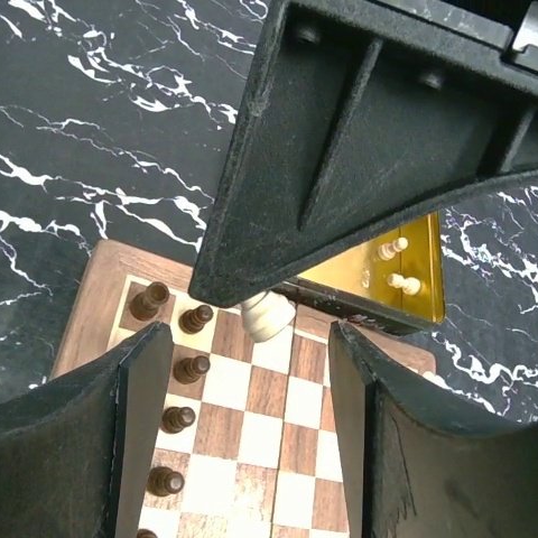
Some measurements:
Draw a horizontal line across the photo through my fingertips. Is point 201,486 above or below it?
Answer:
Point 201,486 appears below the fingertips in the photo.
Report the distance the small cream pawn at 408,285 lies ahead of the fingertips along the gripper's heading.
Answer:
18 cm or so.
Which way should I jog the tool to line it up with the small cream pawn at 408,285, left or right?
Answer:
Right, I think.
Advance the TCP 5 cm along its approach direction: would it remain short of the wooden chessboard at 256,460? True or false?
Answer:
false
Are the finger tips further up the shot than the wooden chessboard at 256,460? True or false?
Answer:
True.
